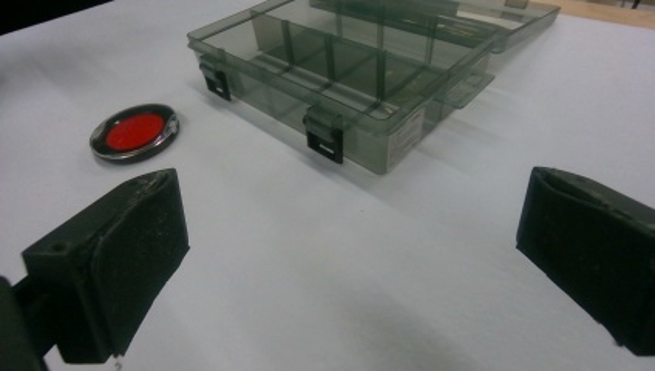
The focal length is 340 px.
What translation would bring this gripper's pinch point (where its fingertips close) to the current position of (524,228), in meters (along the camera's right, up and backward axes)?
(0.040, -0.004, 0.030)

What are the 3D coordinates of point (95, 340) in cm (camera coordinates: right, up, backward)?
(-3.9, -2.6, -5.7)

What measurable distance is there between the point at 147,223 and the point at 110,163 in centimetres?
19.5

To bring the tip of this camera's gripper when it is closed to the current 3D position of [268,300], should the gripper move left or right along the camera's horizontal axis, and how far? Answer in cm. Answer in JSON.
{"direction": "left", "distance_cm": 3.5}

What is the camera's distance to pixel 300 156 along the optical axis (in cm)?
21.5

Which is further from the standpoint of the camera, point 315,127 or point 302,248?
point 315,127

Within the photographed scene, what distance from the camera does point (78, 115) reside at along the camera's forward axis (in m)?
0.278

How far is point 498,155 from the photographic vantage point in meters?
0.201

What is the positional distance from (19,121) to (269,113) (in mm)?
218

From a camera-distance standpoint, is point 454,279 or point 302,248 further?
point 302,248

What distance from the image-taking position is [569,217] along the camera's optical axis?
0.071 metres

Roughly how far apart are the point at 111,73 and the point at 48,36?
18.5 centimetres

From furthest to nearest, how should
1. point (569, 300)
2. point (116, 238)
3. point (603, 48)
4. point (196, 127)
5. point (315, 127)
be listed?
point (603, 48) > point (196, 127) > point (315, 127) > point (569, 300) > point (116, 238)

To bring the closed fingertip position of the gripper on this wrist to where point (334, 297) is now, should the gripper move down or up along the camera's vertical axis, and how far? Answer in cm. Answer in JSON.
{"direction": "down", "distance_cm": 4.3}

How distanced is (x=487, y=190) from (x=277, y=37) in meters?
0.213

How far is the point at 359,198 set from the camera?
187 mm

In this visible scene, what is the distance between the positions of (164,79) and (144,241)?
0.938 feet

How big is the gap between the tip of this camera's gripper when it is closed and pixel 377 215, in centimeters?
6.8

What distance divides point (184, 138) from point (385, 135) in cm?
14.9

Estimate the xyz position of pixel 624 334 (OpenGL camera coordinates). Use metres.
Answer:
(0.056, -0.028, -0.063)

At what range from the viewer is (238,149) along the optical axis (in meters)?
0.227

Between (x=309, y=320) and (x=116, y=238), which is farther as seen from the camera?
(x=309, y=320)

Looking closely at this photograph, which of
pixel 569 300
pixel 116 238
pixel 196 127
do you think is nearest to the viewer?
pixel 116 238

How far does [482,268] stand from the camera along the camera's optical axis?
0.494ft

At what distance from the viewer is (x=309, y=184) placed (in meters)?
0.198

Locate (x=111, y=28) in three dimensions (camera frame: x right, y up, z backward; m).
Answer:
(-0.271, 0.198, -0.421)

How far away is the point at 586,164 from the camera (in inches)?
7.42
